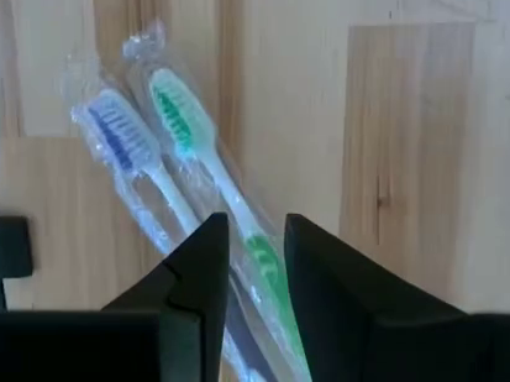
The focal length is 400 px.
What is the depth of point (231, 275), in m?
0.15
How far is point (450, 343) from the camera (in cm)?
4.1
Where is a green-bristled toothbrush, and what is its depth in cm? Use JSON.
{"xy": [187, 121], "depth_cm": 13.7}
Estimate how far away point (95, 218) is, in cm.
15.8
